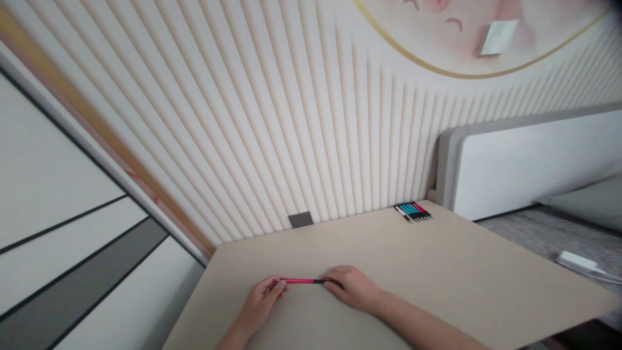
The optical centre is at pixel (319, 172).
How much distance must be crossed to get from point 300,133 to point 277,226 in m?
0.492

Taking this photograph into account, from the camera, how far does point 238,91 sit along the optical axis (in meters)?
0.378

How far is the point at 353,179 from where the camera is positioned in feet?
1.950

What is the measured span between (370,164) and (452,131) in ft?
1.047

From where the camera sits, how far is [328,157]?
0.522m

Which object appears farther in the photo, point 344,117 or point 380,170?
point 380,170

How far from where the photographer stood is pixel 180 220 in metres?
0.541

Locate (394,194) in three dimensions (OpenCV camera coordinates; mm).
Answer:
(336, 133, 687)

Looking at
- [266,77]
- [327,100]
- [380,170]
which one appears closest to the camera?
[266,77]

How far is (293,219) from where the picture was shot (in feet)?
2.027

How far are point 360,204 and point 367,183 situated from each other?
13.3 centimetres

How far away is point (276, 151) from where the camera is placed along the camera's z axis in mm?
474

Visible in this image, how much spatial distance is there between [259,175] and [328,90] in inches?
15.27

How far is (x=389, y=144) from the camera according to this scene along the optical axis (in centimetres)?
55.3

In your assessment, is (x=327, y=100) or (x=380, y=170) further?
(x=380, y=170)

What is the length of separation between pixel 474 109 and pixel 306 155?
65.1 centimetres

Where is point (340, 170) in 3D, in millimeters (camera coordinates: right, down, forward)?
(78, -9, 560)

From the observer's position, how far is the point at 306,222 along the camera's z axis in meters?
0.642

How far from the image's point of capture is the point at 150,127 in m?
0.382

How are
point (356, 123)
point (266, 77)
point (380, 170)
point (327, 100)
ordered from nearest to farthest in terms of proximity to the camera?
1. point (266, 77)
2. point (327, 100)
3. point (356, 123)
4. point (380, 170)

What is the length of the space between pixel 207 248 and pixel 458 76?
3.968 feet

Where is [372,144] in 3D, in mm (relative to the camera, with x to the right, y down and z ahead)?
(186, -130, 535)
